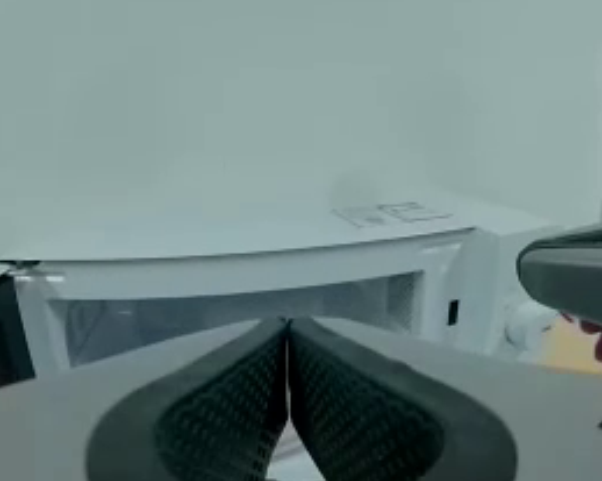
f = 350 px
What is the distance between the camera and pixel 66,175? ~73.3 centimetres
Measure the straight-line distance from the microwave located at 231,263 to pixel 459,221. ~18.0 centimetres
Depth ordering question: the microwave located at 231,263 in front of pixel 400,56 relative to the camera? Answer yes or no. yes
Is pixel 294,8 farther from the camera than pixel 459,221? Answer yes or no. yes
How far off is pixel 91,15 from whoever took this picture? ~63.6 centimetres
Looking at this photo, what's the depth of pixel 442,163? ~95.0 centimetres
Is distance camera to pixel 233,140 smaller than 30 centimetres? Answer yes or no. no
